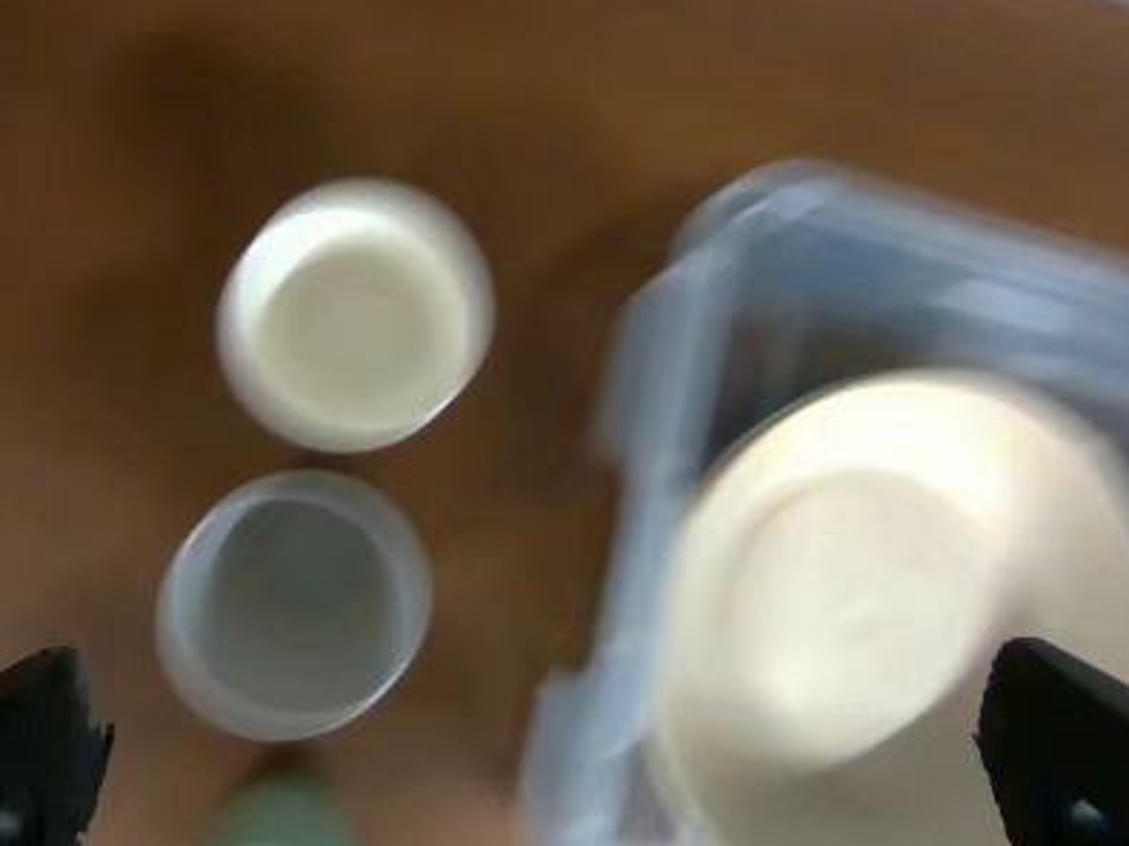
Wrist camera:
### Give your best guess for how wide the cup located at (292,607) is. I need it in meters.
Around 0.108 meters across.

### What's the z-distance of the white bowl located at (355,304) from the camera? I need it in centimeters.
Somewhere near 36.4 centimeters.

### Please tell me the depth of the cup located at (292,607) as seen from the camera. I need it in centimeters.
36.4 centimeters from the camera.

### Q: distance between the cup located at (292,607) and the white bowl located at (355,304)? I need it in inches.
roughly 4.8 inches

